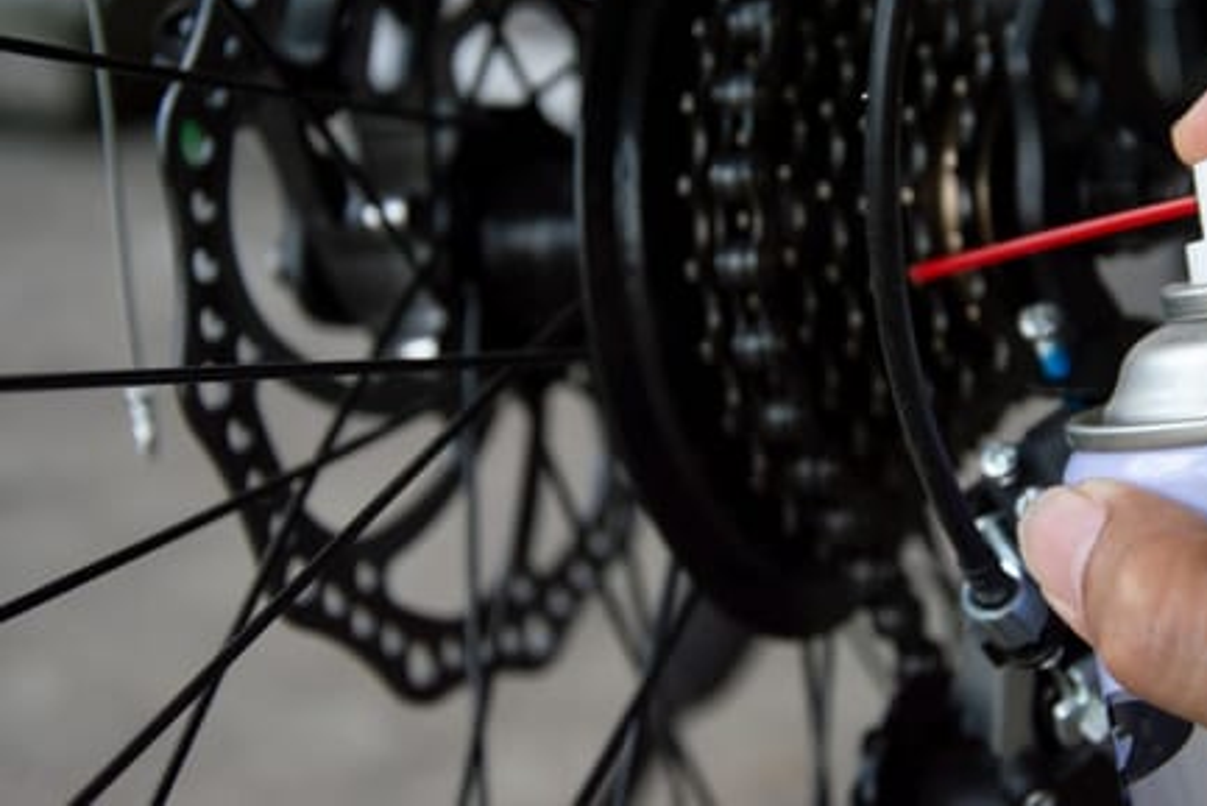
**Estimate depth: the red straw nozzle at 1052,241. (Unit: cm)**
49.6

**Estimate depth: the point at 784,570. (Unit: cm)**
59.1

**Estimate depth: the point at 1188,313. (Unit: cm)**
43.1

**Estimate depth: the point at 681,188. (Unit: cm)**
55.5

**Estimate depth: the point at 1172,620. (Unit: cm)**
39.9

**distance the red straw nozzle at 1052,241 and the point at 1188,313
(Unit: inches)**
2.7

